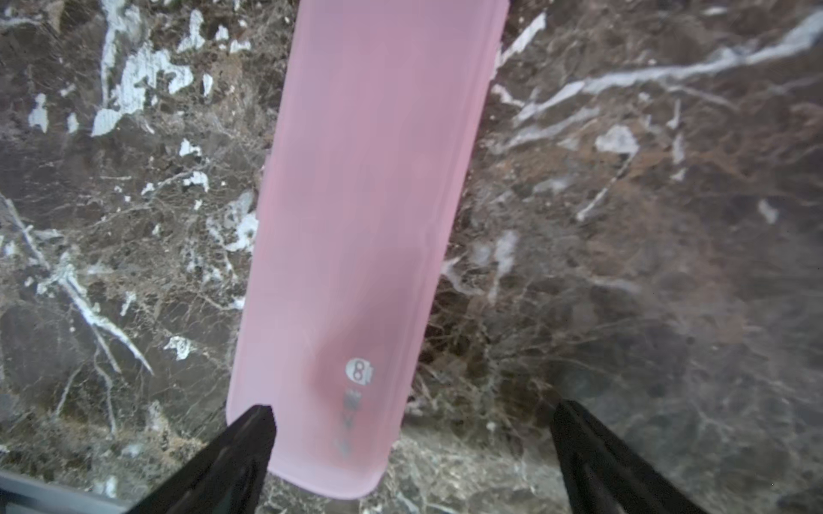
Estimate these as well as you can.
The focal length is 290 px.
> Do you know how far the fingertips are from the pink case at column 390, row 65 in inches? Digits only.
4.9
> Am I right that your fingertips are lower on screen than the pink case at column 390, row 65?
yes
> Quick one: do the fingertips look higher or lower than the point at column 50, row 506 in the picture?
higher
